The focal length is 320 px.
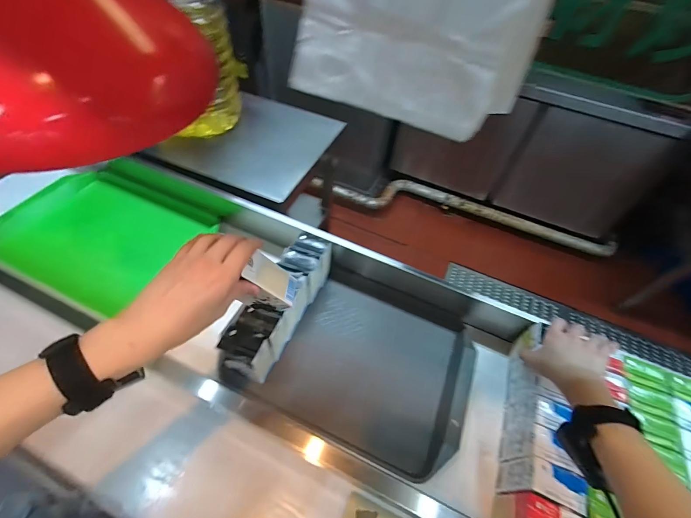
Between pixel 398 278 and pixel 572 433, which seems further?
pixel 398 278

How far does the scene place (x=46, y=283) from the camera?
0.69 m

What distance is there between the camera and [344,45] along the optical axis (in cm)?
30.3

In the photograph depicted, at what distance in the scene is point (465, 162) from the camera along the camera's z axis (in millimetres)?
1580

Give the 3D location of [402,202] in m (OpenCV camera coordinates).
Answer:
(0.298, -0.298, 1.710)

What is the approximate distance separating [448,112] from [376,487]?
581mm

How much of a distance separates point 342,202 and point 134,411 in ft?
4.19

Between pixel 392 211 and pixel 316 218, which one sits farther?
pixel 392 211

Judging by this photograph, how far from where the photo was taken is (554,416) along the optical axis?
43.3 cm

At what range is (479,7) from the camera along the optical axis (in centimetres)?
25.3

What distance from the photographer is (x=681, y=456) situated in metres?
0.43

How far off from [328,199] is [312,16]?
824 mm

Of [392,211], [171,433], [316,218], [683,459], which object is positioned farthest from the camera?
[392,211]

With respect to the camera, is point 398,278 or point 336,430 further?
point 398,278

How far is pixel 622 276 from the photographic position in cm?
144.0

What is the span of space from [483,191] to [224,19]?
1.31 m

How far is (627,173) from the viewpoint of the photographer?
1.46 meters

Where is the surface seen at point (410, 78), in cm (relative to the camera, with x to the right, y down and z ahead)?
(6.0, -16.6, 29.9)

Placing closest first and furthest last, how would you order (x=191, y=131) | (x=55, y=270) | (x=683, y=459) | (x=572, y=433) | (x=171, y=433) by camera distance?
(x=572, y=433) < (x=683, y=459) < (x=171, y=433) < (x=55, y=270) < (x=191, y=131)

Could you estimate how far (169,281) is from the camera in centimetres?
29.9

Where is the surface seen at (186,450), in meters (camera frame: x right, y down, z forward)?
(-0.284, 0.341, 0.580)

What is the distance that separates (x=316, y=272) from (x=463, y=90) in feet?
1.24

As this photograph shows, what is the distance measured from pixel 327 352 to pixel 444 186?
1349 mm
